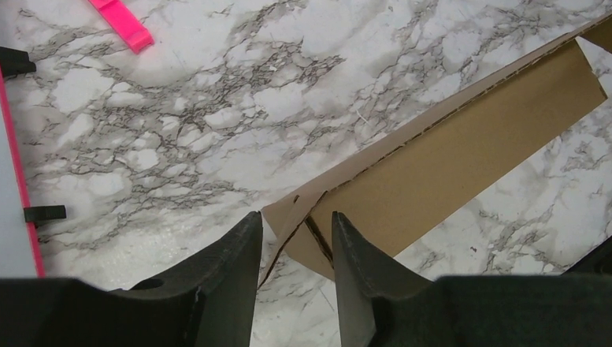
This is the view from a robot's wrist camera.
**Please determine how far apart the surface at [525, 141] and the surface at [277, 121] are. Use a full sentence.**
The actual distance between the surface at [525, 141] and the surface at [277, 121] is close to 24.6 centimeters.

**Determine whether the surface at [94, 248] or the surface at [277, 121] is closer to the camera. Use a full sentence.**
Comparing the surface at [94, 248] and the surface at [277, 121], the smaller distance from the camera belongs to the surface at [94, 248].

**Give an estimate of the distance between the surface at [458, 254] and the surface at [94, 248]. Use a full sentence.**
The surface at [94, 248] lies at a distance from the surface at [458, 254] of about 40.1 centimeters.

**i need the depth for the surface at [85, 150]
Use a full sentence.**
The surface at [85, 150] lies at roughly 34.4 centimeters from the camera.

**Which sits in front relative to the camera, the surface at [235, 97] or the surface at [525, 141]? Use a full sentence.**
Of the surface at [235, 97] and the surface at [525, 141], the shallower in depth is the surface at [525, 141].

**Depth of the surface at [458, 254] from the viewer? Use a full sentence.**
The camera is separated from the surface at [458, 254] by 41.3 centimeters.

